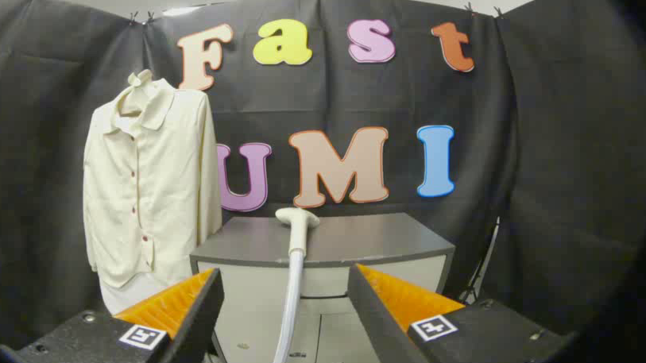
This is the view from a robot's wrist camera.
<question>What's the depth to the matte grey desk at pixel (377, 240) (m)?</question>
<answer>It's roughly 0.544 m from the lens.</answer>
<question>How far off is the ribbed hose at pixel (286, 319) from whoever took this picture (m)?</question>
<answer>That's 0.364 m.</answer>
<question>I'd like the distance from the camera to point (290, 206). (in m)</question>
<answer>Maybe 0.925 m.</answer>
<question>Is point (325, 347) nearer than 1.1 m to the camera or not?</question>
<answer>Yes</answer>
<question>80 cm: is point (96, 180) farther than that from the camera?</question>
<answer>No</answer>
